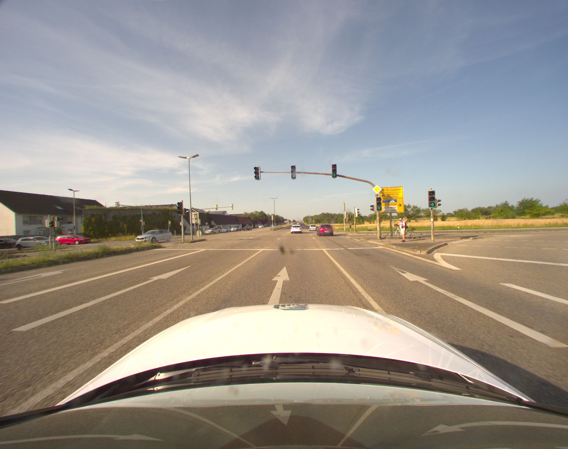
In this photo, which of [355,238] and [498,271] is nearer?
[498,271]

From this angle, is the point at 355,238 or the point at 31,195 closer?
the point at 355,238

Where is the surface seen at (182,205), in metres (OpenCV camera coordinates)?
(-9.52, -1.60, 19.22)

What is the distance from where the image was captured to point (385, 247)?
1322 cm

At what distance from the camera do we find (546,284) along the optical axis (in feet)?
17.0

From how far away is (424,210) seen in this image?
71.6 m

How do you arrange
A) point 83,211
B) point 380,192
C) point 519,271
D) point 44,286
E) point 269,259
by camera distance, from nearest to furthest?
point 44,286 < point 519,271 < point 269,259 < point 380,192 < point 83,211

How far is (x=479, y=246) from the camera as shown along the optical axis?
12879 millimetres

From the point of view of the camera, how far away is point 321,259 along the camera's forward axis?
9616mm

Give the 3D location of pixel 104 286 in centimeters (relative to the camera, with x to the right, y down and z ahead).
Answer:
(-472, 161, 547)

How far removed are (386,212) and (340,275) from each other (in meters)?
14.2

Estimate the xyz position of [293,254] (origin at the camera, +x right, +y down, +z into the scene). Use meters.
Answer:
(0.29, 1.61, 10.97)

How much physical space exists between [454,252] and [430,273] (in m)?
5.53

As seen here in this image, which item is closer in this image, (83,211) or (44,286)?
(44,286)

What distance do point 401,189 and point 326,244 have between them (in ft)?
27.9

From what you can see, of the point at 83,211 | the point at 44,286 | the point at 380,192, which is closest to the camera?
the point at 44,286

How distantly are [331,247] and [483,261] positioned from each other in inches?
308

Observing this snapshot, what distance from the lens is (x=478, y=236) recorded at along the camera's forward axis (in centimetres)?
2036

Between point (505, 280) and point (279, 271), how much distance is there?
622 cm

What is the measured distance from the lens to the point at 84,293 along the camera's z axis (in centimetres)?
491

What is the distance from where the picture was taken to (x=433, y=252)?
35.8ft

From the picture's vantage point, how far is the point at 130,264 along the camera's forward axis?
8569mm

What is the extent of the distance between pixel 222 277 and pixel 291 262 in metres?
3.17
